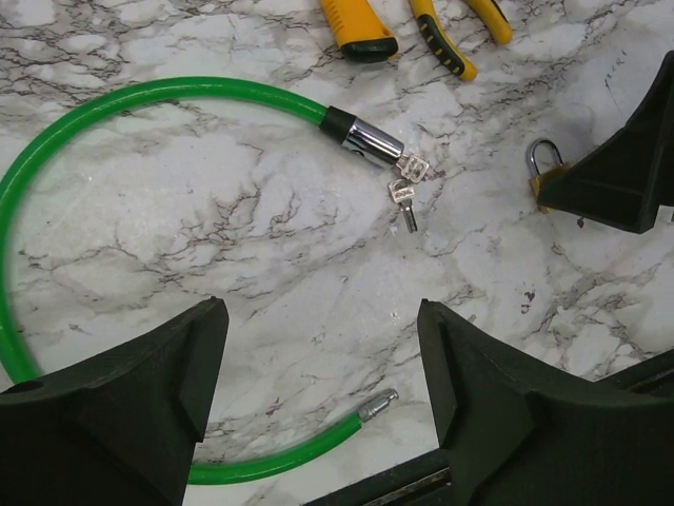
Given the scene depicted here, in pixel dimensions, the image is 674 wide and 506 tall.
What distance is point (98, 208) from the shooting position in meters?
0.255

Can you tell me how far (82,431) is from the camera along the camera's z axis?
0.216 feet

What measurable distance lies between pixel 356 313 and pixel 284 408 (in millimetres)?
83

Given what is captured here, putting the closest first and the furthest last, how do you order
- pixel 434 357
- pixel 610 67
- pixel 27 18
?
1. pixel 434 357
2. pixel 27 18
3. pixel 610 67

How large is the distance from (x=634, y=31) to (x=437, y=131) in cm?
21.4

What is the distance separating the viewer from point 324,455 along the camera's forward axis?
0.979 ft

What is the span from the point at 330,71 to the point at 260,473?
0.281m

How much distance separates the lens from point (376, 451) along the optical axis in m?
0.308

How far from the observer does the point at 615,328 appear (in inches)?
14.25

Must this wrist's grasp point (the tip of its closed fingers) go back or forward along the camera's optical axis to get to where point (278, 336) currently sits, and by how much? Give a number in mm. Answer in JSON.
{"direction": "forward", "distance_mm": 137}

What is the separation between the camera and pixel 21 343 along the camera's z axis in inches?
9.71

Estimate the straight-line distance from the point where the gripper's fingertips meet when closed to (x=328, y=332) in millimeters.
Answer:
150

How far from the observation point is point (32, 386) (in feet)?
0.238

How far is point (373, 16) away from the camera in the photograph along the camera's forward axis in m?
0.273

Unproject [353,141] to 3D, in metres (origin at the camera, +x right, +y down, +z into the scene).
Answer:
(0.009, -0.078, 0.276)

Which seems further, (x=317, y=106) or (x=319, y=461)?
(x=319, y=461)

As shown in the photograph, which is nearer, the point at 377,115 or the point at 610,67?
the point at 377,115

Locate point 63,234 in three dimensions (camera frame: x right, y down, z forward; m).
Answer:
(-0.170, -0.014, 0.251)

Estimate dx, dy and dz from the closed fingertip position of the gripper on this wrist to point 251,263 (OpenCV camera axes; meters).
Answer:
(-0.054, -0.016, 0.131)

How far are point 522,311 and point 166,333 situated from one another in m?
0.302

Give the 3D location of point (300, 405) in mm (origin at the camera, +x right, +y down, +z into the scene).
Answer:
(-28, 104, 292)

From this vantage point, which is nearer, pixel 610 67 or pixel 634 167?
pixel 634 167

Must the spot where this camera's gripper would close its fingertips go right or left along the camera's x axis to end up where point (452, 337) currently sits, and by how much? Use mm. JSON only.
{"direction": "right", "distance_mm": 36}

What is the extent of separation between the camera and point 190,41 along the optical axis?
0.265 metres

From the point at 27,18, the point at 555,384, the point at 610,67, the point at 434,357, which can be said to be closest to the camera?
the point at 555,384

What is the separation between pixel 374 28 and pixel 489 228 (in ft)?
0.553

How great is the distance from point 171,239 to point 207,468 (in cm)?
15.3
